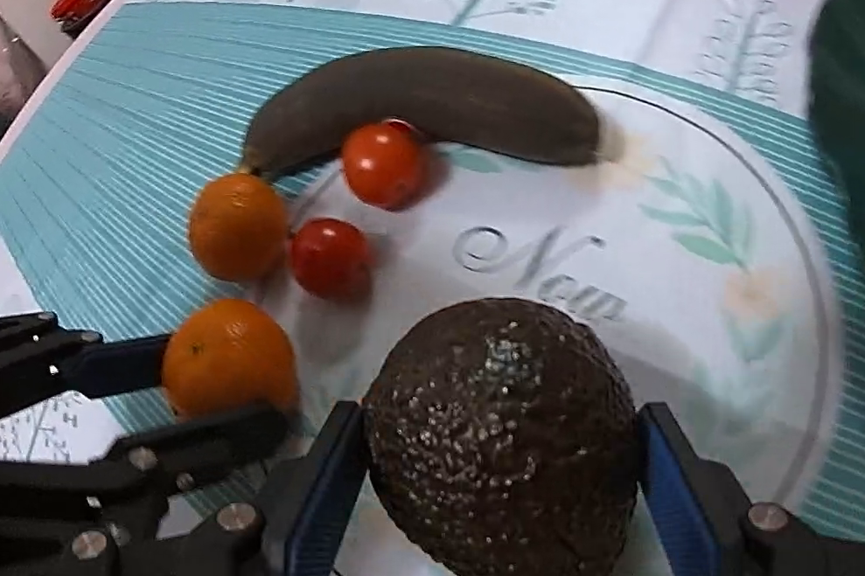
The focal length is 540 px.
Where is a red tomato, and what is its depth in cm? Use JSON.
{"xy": [331, 259], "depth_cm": 16.1}
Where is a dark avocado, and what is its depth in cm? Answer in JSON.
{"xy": [500, 412], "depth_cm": 9.3}
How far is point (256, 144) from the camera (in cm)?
19.3
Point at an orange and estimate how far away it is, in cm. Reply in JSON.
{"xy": [228, 357], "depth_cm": 13.6}
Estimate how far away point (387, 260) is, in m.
0.180
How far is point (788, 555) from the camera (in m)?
0.063
